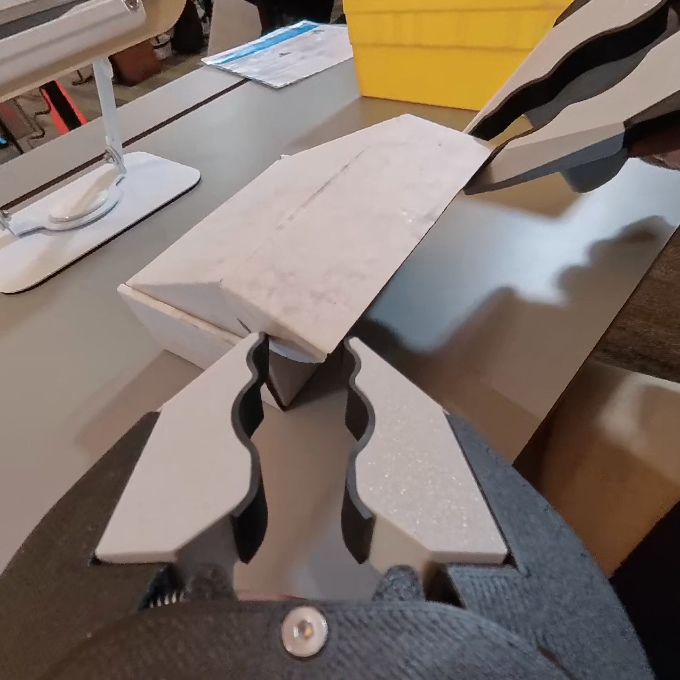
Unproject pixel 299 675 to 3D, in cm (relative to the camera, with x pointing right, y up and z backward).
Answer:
(-0.5, -4.1, -4.2)

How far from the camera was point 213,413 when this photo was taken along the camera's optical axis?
90mm

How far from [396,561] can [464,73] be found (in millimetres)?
450

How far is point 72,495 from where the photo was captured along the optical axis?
0.218ft

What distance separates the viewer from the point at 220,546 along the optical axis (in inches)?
2.45

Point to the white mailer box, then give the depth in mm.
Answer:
[299,239], 155 mm

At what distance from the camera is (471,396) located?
0.197 metres

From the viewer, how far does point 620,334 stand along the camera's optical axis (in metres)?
1.102

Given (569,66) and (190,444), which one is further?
(569,66)

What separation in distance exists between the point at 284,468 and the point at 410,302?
0.129m

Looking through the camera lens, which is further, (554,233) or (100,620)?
(554,233)

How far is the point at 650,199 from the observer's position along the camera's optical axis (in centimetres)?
28.2

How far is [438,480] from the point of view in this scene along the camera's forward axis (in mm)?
76

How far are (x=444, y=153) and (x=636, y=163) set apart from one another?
0.212 meters

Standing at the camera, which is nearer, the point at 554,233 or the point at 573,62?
the point at 573,62

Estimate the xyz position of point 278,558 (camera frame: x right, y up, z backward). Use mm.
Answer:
(-27, -95, -153)

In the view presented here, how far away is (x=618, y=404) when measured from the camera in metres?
0.269

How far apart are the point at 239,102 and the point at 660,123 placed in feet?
1.744
